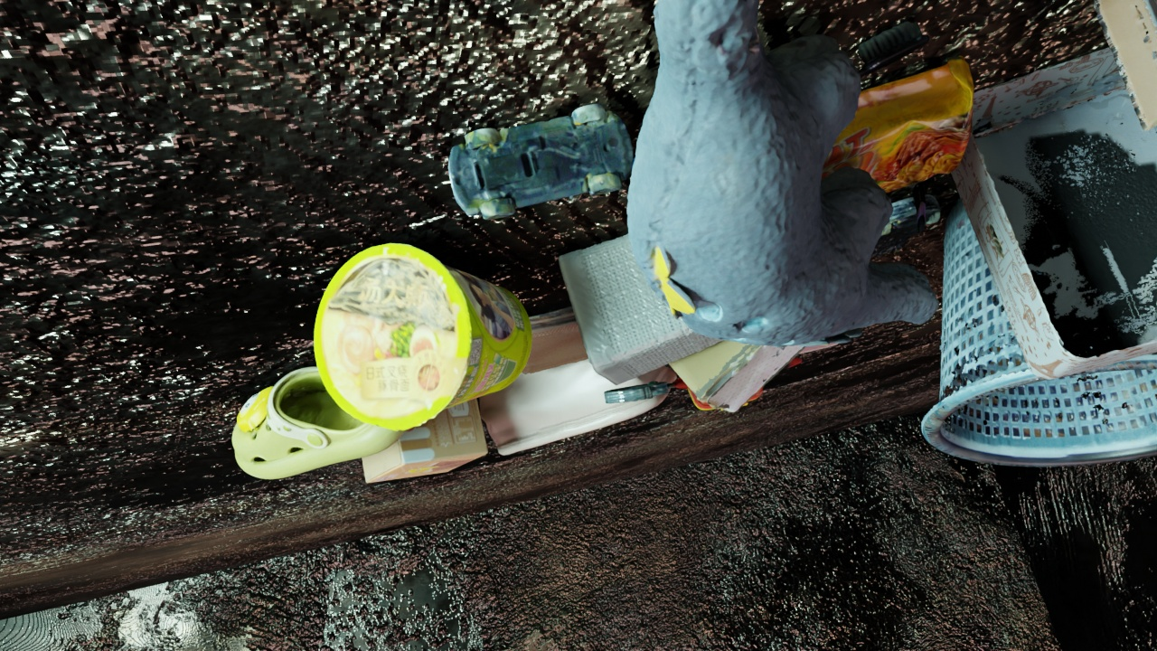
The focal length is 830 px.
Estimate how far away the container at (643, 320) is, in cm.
60.1
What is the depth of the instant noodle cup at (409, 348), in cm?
55.0
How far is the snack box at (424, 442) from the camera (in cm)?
79.6
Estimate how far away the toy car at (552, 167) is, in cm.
41.0
